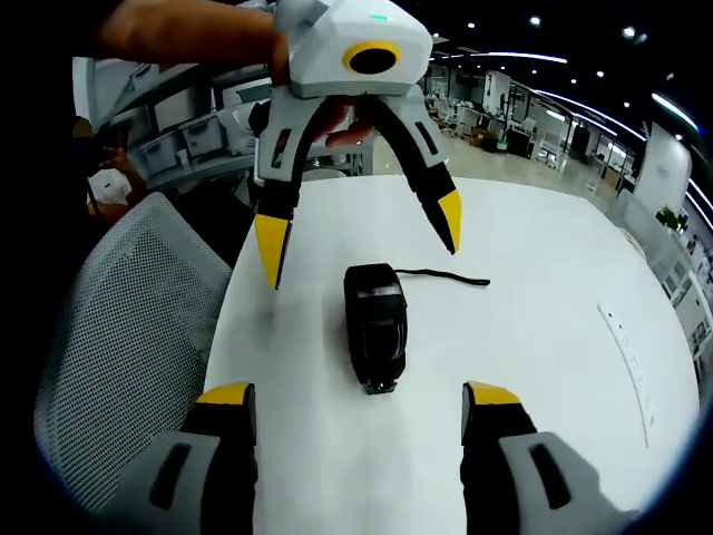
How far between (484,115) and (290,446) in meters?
5.104

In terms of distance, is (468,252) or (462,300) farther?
(468,252)

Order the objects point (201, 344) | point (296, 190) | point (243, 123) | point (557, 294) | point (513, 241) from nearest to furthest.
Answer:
point (296, 190)
point (201, 344)
point (557, 294)
point (513, 241)
point (243, 123)

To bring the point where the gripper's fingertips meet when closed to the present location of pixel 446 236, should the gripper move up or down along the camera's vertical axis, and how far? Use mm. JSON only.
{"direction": "up", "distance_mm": 91}

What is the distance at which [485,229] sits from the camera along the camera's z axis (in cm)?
37.5

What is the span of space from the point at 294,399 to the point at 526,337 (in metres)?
0.265

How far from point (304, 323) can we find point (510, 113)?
5.664 meters

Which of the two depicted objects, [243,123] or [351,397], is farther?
[243,123]

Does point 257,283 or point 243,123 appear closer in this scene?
point 257,283

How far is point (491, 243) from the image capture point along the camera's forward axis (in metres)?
0.346

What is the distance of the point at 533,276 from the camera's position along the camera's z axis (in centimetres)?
29.3

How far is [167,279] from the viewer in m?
0.211

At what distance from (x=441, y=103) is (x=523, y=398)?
5.478 m

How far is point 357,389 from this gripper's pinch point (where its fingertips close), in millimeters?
84

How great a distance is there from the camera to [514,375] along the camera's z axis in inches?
7.67

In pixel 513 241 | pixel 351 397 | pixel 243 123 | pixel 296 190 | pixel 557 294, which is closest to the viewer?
pixel 296 190

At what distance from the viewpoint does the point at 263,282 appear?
0.292 metres

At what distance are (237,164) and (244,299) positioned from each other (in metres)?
0.871

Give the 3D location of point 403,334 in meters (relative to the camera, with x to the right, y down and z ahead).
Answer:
(0.033, 0.044, 0.172)

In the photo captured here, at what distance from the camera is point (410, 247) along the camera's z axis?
1.100 ft

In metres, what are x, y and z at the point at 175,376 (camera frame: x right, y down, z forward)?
(-0.202, 0.110, 0.182)

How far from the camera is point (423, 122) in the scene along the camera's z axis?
0.435 feet

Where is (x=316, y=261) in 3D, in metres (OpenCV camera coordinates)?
(-0.059, -0.020, 0.317)

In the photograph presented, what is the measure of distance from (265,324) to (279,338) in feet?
0.084

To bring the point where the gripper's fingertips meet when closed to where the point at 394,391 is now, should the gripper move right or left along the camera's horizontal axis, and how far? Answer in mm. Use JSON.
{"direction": "right", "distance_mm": 28}

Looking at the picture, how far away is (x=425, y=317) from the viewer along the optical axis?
0.252m

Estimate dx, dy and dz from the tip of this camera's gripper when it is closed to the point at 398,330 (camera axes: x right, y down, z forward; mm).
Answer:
(24, -22, 41)
